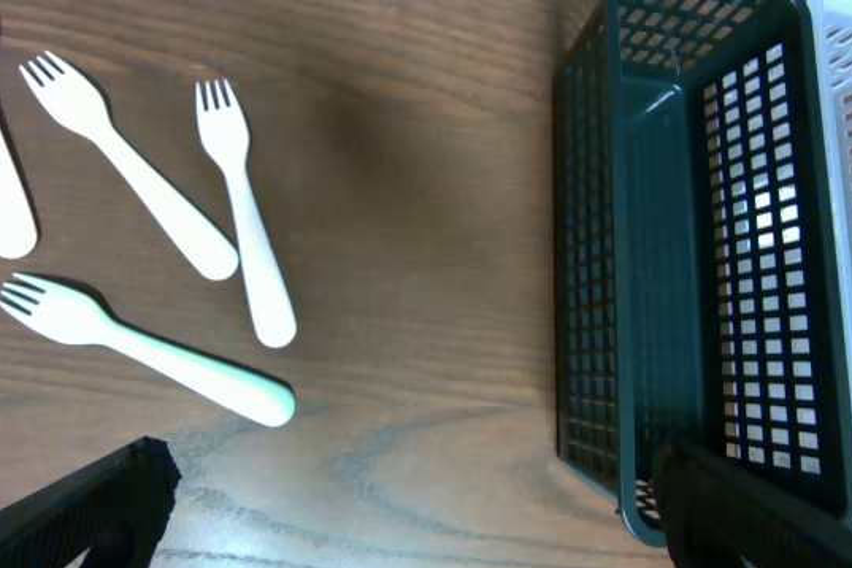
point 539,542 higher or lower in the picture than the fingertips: lower
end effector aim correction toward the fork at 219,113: left: 10.7 cm, up: 3.3 cm
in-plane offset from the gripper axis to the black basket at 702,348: right: 18.9 cm, down: 10.8 cm
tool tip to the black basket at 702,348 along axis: 20.9 cm
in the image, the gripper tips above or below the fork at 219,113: below
